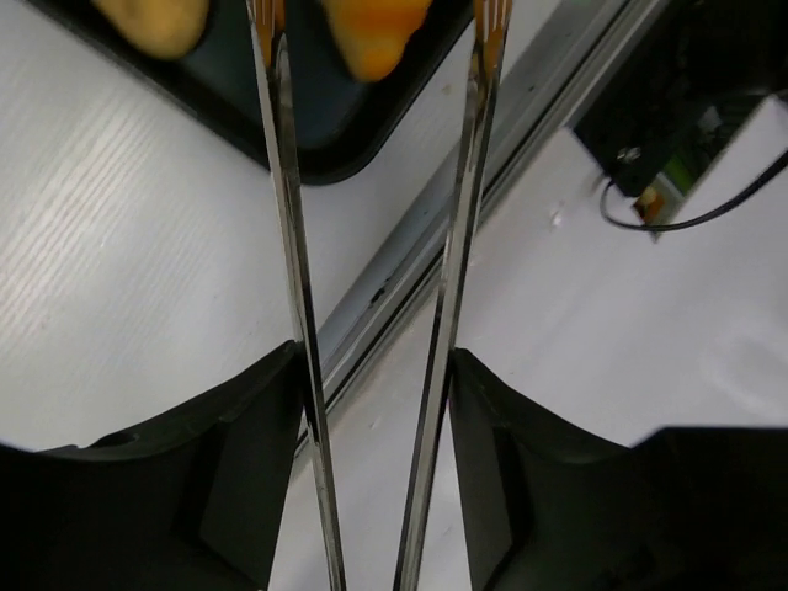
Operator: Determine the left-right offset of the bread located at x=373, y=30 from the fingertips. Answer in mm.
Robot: 4 millimeters to the left
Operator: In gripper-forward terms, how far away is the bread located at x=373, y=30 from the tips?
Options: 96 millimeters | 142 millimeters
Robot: 142 millimeters
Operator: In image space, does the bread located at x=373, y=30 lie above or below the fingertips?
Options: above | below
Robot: above
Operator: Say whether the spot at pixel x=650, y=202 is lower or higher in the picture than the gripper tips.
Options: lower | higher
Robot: higher
